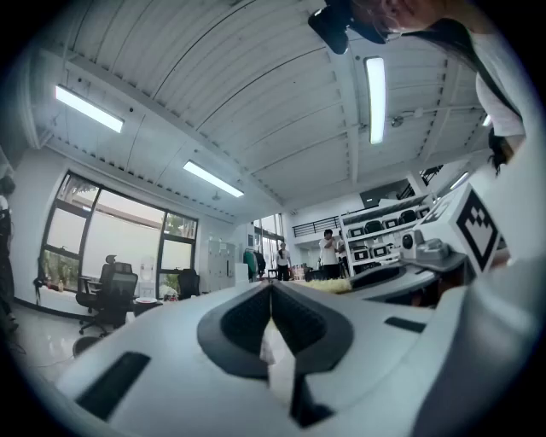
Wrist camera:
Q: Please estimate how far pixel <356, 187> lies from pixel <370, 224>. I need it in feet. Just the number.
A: 3.5
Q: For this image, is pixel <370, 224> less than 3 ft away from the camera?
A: no
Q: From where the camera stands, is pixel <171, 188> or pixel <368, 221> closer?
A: pixel <368, 221>
